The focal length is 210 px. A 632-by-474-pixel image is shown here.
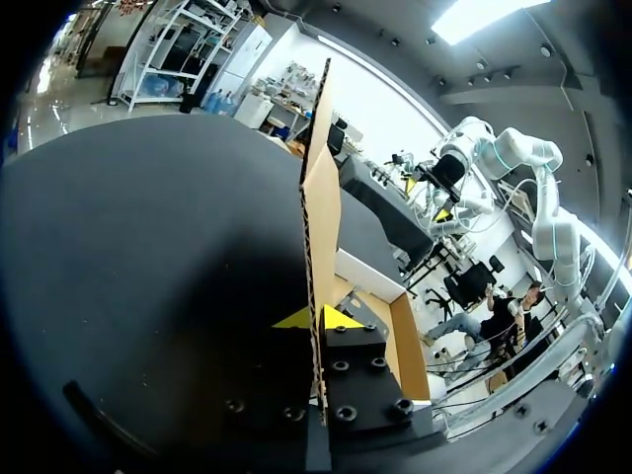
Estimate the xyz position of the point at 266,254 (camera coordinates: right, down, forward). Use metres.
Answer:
(-0.062, 0.027, 0.243)

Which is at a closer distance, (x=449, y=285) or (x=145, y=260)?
(x=145, y=260)

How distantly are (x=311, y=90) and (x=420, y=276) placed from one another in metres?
4.424

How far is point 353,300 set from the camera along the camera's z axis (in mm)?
248

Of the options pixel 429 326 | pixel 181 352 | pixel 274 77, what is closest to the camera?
pixel 181 352

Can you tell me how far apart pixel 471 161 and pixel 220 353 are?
25.13 inches

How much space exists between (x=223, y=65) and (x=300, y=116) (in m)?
1.943

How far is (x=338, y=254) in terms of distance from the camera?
11.21 inches

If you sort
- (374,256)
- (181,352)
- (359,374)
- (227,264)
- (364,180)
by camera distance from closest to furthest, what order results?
1. (359,374)
2. (181,352)
3. (227,264)
4. (374,256)
5. (364,180)

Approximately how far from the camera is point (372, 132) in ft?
13.954

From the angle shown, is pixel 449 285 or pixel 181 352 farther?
pixel 449 285

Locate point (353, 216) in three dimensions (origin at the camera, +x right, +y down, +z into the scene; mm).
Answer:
(92, -39, 542)

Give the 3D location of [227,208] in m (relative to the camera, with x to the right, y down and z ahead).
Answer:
(-0.120, -0.030, 0.259)

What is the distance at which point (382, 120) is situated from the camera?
13.481ft

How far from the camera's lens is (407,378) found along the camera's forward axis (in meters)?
0.197

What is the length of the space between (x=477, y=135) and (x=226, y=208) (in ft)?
2.239

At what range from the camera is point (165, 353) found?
0.097m

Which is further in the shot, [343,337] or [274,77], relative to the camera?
[274,77]

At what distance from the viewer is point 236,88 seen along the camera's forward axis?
331.8cm

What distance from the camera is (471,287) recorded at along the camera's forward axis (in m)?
2.313

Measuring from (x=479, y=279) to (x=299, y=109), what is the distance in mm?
4619

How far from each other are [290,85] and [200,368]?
17.171ft

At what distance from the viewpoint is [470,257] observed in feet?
16.262
